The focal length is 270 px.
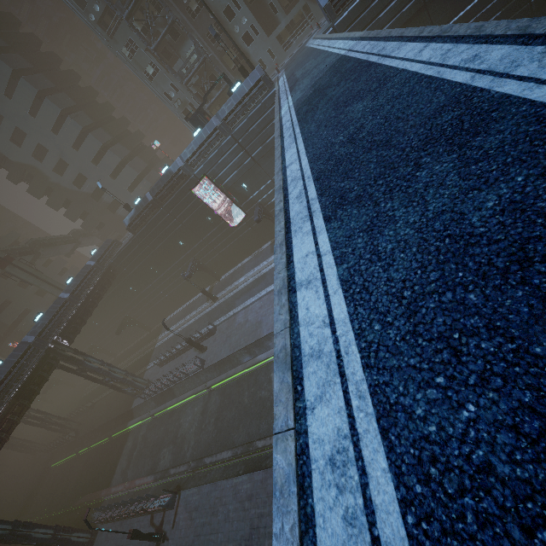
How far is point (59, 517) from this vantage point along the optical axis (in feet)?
106

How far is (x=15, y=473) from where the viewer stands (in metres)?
52.2

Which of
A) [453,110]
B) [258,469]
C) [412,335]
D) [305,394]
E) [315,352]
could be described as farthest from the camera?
[258,469]

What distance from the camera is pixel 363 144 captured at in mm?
5328

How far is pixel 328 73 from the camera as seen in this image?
37.4 ft

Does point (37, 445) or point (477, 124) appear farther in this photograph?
point (37, 445)

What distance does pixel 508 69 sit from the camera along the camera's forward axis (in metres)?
3.68

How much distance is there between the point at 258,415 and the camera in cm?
2083

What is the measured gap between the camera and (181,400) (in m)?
28.2

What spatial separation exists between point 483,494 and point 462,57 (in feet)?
20.4

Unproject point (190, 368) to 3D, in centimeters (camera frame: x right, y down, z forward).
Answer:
(-872, 1008, 2892)

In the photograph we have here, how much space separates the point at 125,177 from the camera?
4438 centimetres

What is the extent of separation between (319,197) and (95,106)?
55409 mm

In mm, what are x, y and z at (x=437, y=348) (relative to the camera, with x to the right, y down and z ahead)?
(1345, 618, 2236)

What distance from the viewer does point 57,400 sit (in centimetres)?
6406

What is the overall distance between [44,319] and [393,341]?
36440 mm

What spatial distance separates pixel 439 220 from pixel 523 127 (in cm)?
133

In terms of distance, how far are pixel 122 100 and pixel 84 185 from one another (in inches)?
1211

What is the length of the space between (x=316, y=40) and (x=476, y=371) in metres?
28.3

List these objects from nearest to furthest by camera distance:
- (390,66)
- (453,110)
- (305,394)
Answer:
(305,394) → (453,110) → (390,66)

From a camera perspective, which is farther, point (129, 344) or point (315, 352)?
point (129, 344)

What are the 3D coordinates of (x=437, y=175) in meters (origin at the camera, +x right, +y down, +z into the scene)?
(2.06, -1.23, 3.43)

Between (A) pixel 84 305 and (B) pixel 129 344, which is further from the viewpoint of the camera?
(B) pixel 129 344
